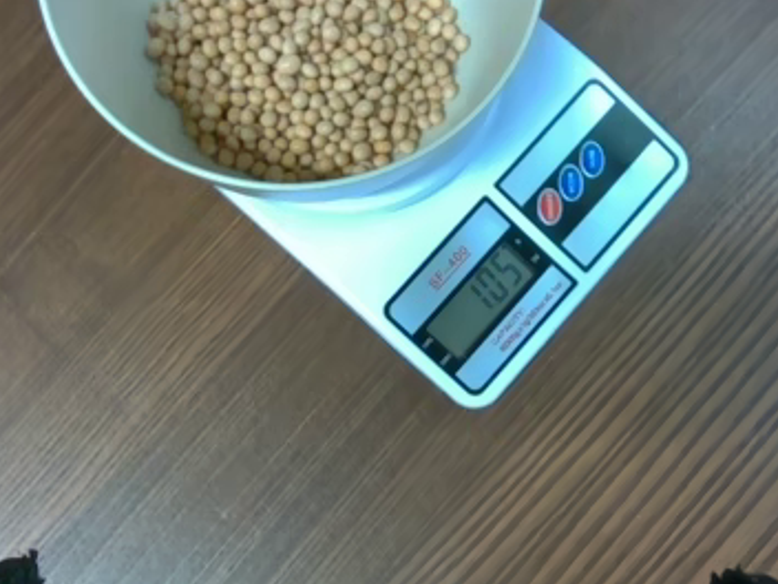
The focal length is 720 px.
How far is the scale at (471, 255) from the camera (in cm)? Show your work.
True size: about 15.1 cm
Edges: (351, 307), (581, 52)
Apparent size = sqrt((581 - 351)^2 + (307 - 52)^2) = 343 px
Depth = focal length * true size / apparent size = 720 * 15.1 / 343 = 31.7 cm
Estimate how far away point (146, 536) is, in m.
0.312
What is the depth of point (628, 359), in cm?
32.2
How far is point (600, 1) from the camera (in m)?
0.340
